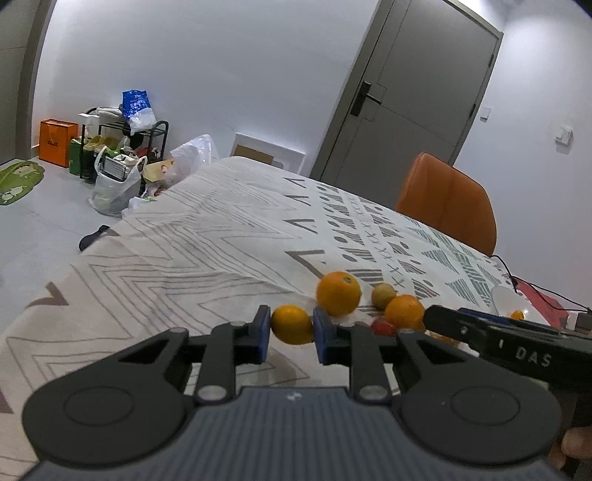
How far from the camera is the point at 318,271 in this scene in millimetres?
270

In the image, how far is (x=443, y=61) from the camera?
1.289 metres

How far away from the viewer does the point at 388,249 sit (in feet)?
1.216

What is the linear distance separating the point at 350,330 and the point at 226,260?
0.159 m

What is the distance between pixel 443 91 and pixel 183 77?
1.683 meters

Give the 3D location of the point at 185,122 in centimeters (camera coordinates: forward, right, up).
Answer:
(156.8, -70.3, 81.4)

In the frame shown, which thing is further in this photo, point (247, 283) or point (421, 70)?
point (421, 70)

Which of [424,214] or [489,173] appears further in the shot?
[489,173]

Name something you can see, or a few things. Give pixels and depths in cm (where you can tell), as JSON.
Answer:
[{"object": "small orange citrus", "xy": [292, 324], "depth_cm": 13.1}, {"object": "rack", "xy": [158, 132], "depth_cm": 151.7}, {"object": "greenish-yellow fruit", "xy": [384, 294], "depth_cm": 25.2}, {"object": "black cable", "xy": [507, 267]}, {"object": "small red fruit", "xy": [383, 328], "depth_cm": 20.8}]

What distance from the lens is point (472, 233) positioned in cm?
83.8

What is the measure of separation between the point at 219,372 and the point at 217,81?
179.3 centimetres

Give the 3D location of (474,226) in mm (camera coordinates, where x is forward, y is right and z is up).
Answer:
(834, 652, 74)

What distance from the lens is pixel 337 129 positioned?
1583mm

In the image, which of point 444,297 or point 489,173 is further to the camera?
point 489,173

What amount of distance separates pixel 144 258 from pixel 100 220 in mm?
1462

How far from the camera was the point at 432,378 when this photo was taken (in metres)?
0.060

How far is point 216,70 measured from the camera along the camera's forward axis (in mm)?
1402

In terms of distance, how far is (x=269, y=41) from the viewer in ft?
4.303
